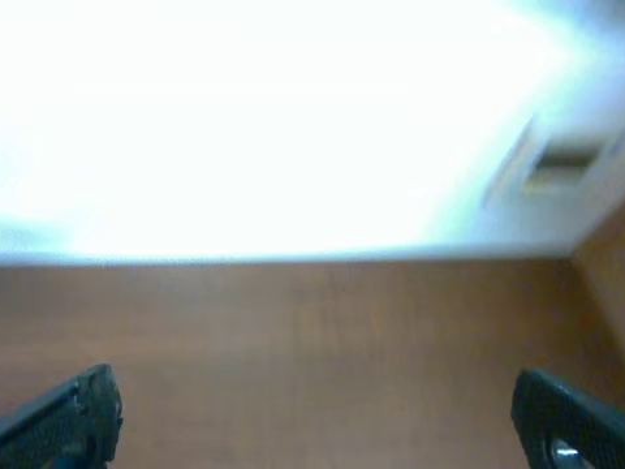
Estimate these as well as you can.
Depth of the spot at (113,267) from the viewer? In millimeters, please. 592
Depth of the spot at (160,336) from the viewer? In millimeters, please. 544
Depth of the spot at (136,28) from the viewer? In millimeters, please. 343
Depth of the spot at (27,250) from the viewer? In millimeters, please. 563
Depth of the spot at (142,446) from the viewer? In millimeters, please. 468
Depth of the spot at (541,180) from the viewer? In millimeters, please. 543
